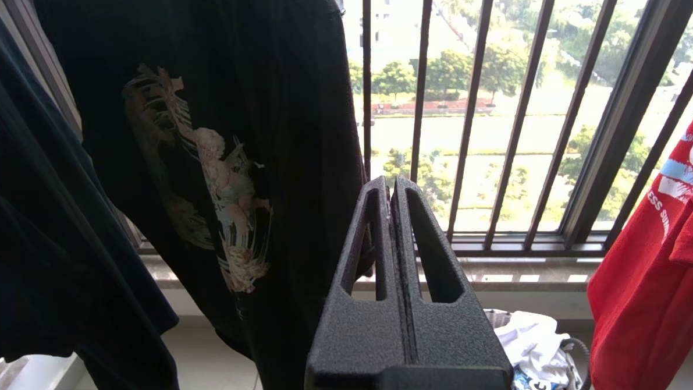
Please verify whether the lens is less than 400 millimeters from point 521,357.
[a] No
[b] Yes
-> a
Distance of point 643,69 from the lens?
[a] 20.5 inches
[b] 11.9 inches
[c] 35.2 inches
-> c
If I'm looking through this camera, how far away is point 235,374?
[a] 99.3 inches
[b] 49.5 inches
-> b
